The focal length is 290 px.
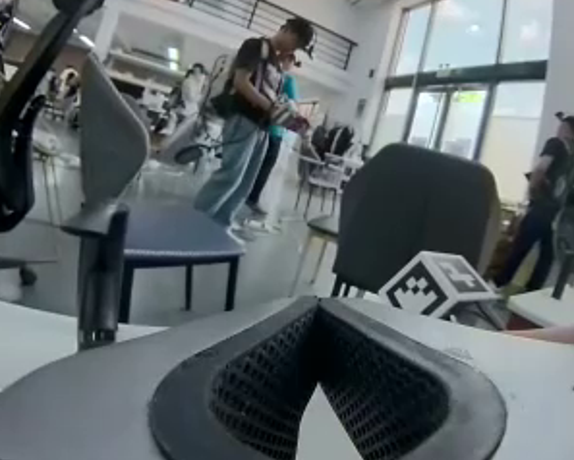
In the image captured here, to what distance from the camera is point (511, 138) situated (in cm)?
305.3

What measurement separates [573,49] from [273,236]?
3849mm

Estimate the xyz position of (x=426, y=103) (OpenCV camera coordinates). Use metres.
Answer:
(2.397, -2.088, 4.327)

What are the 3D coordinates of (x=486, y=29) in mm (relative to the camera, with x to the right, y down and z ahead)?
(3076, -2912, 3165)

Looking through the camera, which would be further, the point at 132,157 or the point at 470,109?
the point at 470,109

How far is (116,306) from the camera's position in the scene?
22.2cm

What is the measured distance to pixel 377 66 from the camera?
487.0cm

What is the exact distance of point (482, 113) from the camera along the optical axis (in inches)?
134.88

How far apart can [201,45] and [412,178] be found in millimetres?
5661

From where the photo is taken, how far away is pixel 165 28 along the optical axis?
4.294m

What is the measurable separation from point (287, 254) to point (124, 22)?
5.261 m

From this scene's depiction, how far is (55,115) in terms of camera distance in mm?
3862

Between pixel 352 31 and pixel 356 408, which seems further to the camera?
pixel 352 31

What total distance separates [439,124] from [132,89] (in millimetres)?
5629

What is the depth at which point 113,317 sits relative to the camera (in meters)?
0.204

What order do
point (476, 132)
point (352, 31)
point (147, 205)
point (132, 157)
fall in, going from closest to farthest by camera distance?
point (132, 157)
point (147, 205)
point (476, 132)
point (352, 31)

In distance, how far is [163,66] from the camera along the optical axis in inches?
190.28

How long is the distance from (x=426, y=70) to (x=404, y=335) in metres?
5.547

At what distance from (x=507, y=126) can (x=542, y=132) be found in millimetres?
672

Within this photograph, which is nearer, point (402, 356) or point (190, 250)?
point (402, 356)

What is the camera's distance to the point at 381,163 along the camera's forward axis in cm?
67.8

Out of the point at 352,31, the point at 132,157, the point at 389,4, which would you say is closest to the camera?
the point at 132,157

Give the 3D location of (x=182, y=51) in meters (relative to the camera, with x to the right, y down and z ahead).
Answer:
(-2.125, -3.361, 4.832)
